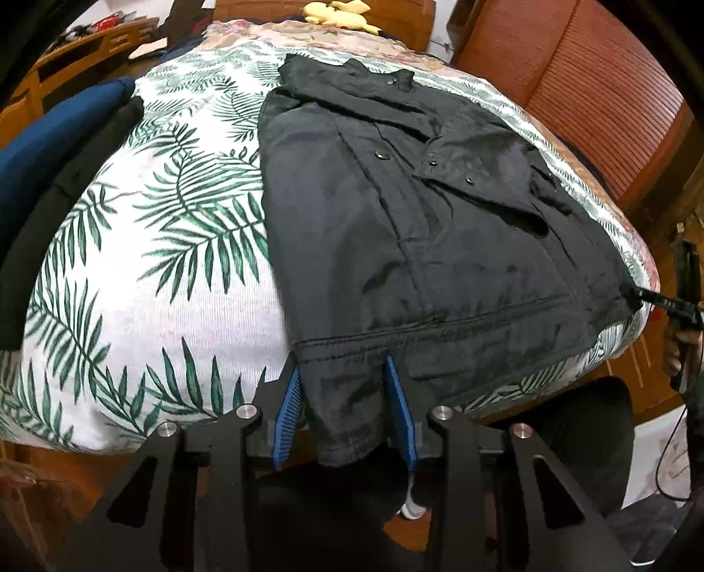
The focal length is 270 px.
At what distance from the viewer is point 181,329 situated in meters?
0.101

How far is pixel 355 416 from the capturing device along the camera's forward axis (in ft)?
0.329

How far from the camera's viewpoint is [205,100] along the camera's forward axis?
246mm

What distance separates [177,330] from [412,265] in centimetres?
11.7

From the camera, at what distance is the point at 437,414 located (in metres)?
0.072

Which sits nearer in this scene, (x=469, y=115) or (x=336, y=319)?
(x=336, y=319)

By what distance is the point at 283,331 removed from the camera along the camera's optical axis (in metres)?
0.115

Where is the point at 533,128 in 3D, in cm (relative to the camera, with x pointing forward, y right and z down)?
(58.8, 60.2, -54.3)

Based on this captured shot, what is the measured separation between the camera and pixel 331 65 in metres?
0.380

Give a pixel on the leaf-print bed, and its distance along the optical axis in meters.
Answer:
[145, 273], 0.106 meters

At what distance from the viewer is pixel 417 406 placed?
7.9 centimetres

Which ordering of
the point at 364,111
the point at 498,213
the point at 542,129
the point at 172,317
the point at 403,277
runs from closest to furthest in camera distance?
the point at 172,317 < the point at 403,277 < the point at 498,213 < the point at 364,111 < the point at 542,129

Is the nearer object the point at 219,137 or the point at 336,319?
the point at 336,319

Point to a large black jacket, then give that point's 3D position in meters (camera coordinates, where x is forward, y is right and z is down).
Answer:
(418, 229), at (0.152, 0.043, -0.040)

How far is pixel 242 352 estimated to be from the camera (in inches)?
4.22

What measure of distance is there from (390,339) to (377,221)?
0.069 m

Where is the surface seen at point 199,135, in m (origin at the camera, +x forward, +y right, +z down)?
(0.202, -0.143, -0.158)

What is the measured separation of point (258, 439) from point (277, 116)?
0.899 feet

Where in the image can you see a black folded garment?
(55, 199)

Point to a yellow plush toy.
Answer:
[339, 13]

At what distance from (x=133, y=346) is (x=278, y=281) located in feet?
0.248
